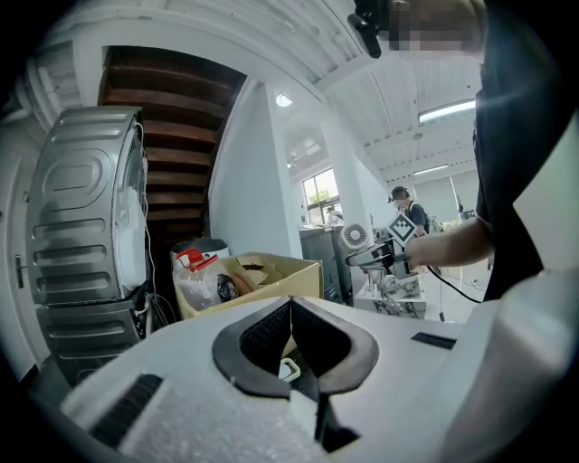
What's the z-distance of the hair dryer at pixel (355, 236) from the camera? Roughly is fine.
0.3 metres
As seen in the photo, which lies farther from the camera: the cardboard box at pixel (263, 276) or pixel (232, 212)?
pixel (232, 212)
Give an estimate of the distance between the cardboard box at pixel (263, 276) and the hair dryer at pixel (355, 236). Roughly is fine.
0.5 metres
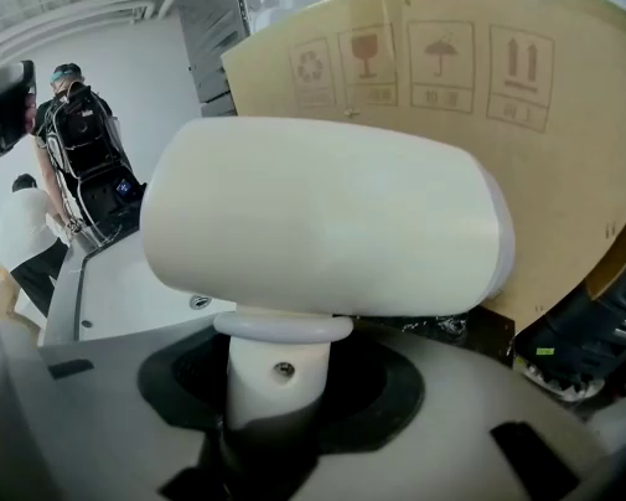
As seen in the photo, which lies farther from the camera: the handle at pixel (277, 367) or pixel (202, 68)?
pixel (202, 68)
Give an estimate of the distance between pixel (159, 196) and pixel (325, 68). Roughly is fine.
0.2 metres
